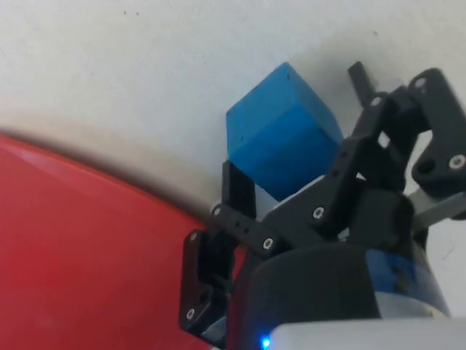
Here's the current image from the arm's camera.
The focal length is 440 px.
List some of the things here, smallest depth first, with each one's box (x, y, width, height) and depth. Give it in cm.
blue cube: [226, 63, 116, 138], 22.8 cm
red plastic container: [0, 137, 208, 213], 35.2 cm

